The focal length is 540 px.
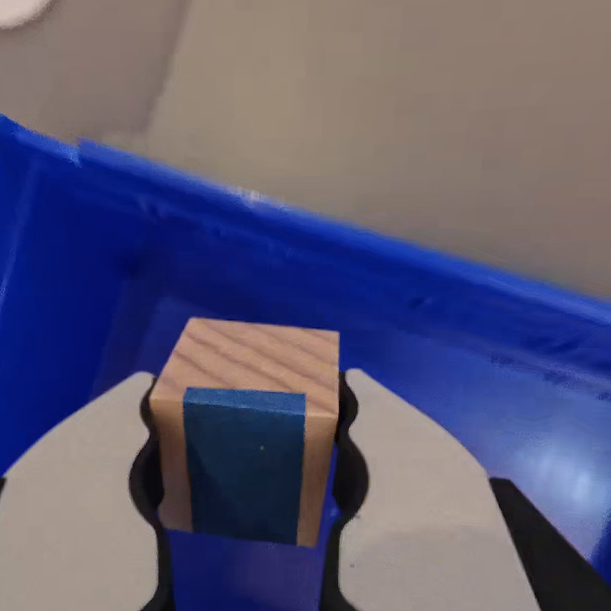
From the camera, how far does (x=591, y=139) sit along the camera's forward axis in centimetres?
25.4

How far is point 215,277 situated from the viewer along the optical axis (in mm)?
261

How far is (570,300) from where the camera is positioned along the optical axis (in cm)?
14.8

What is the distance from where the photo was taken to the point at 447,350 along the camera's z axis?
0.248 m

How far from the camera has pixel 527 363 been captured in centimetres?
24.3

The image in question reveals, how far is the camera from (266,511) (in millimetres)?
117

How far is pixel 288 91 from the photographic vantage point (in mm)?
270

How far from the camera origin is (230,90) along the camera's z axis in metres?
0.272

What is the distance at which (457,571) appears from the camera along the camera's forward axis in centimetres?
7.1

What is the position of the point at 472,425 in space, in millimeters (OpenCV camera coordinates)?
(73, 56, 244)
